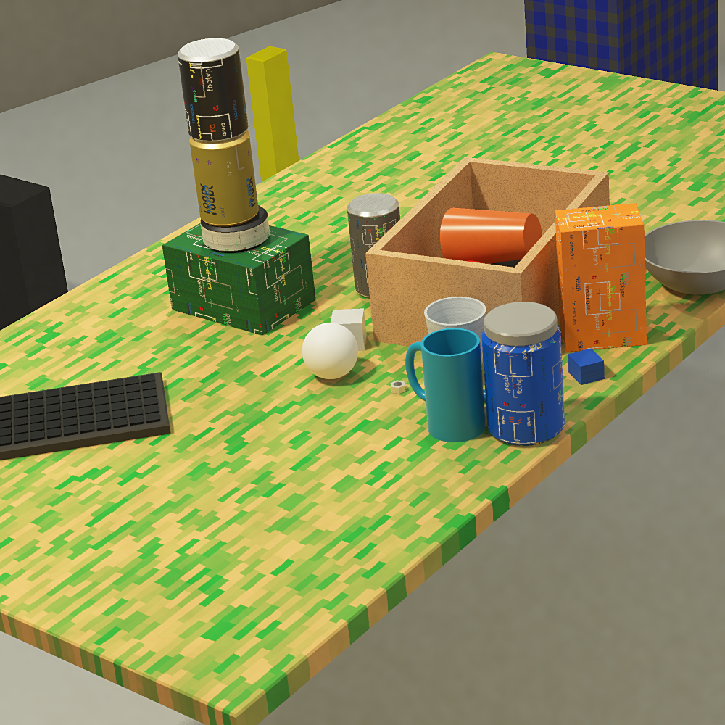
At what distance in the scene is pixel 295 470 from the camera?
7.020 ft

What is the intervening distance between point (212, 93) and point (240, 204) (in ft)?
0.486

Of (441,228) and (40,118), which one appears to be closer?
(441,228)

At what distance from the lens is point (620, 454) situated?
3655 mm

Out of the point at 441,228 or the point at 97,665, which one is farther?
the point at 441,228

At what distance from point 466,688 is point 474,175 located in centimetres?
93.2

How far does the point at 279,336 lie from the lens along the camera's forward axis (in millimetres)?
2422

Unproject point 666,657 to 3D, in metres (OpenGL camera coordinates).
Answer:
(0.487, -0.473, -3.110)

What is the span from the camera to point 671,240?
97.89 inches

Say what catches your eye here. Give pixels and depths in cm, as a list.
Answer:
- block (586, 366): 223.9 cm
- ball (330, 351): 227.1 cm

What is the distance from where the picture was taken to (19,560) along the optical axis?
2.030 meters

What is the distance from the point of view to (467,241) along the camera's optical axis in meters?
2.374

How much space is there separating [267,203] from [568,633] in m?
0.917

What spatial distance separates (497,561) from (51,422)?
131.5 cm

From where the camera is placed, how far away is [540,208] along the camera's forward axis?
8.306 feet

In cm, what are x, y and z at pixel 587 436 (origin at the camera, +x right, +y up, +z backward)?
(25.3, -8.3, -218.7)

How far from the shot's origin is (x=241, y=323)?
2.441 meters

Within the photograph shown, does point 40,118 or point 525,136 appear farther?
point 40,118
